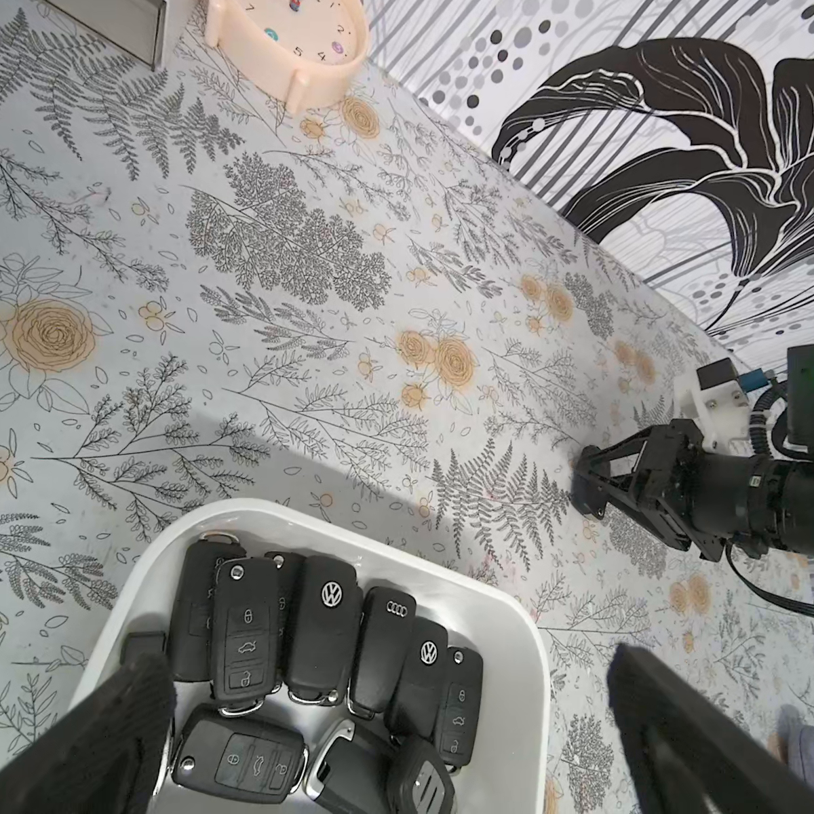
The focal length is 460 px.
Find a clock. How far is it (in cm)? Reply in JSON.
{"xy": [296, 43], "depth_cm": 35.3}
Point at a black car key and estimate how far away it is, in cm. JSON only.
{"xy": [214, 549], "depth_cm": 24.9}
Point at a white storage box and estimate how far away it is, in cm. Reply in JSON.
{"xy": [499, 784], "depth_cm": 28.9}
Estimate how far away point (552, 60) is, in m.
0.438
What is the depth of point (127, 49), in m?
0.309
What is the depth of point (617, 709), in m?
0.091
